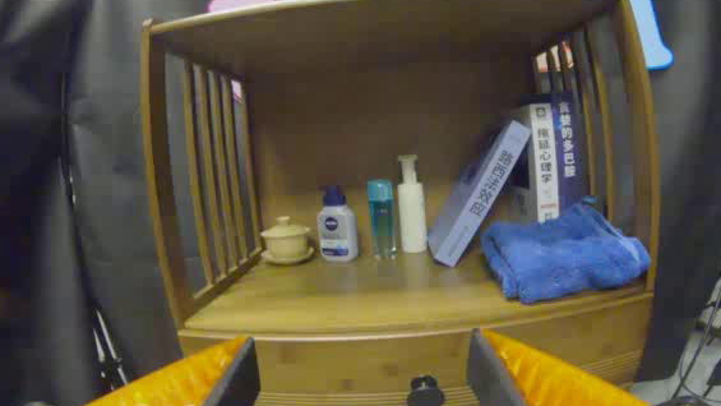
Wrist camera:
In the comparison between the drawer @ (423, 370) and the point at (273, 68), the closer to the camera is the drawer @ (423, 370).
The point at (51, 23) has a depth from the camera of 0.567 m.
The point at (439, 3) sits 0.403 m from the camera.
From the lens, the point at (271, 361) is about 0.423 m away.
